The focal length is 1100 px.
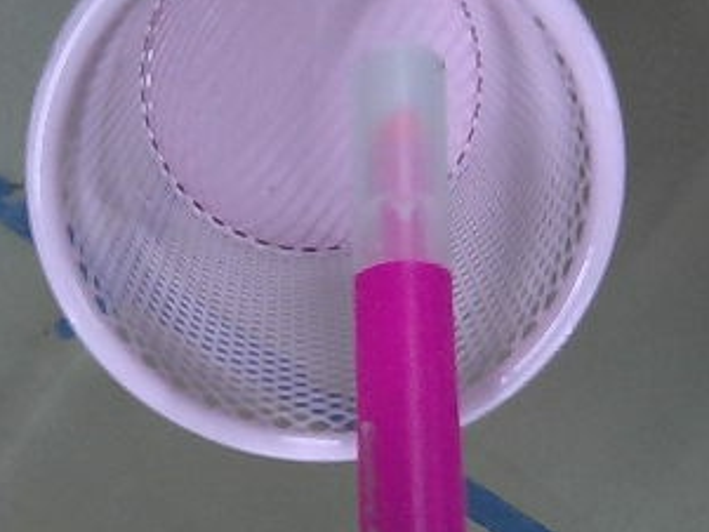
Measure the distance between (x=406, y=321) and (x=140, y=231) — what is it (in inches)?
2.67

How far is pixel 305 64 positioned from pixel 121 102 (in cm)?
4.8

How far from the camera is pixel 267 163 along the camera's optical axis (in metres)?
0.26

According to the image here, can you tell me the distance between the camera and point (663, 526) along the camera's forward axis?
304mm

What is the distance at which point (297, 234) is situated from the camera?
26.4 cm

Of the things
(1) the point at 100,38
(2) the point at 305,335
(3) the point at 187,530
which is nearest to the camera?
(1) the point at 100,38

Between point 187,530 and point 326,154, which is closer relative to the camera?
point 326,154

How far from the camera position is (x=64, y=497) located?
0.952 feet

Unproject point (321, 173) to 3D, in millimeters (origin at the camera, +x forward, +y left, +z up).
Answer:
(260, 8, 22)

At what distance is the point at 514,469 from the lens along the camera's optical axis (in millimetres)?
296

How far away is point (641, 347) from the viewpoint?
0.939 ft

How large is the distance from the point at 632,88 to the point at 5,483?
0.19 metres

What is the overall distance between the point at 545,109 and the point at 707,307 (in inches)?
4.39

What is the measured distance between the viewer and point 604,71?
16.4 centimetres

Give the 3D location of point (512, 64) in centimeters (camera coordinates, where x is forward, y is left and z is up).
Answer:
(21.7, -3.1, 3.9)

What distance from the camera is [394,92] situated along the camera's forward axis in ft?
0.58

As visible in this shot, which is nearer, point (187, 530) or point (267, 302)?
point (267, 302)

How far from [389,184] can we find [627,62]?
11.3 centimetres

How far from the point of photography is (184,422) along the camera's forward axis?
176 millimetres

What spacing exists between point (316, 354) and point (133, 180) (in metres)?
0.05

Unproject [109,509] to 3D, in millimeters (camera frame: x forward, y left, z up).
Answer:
(292, 66, -66)

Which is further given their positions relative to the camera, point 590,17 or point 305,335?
point 590,17

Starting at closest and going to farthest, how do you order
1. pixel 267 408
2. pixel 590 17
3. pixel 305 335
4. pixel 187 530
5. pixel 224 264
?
1. pixel 267 408
2. pixel 305 335
3. pixel 224 264
4. pixel 590 17
5. pixel 187 530
